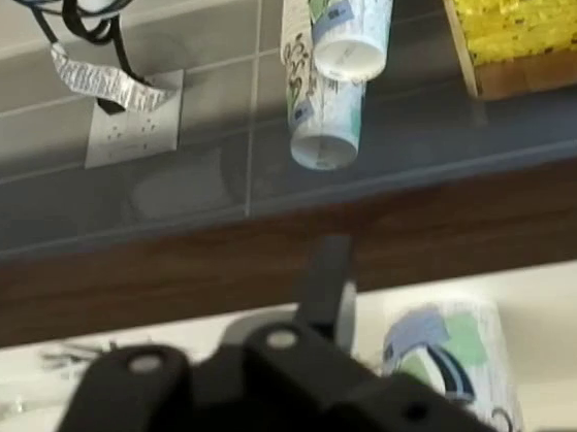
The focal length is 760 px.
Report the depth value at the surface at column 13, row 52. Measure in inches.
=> It's about 44 in away.
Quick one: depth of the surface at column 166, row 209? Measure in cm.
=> It's roughly 88 cm from the lens.
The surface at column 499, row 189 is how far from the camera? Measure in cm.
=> It's roughly 37 cm from the lens.
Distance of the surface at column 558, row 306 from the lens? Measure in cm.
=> 39 cm or so.
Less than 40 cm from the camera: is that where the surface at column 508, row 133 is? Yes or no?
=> No.
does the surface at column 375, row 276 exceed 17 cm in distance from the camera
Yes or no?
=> Yes.
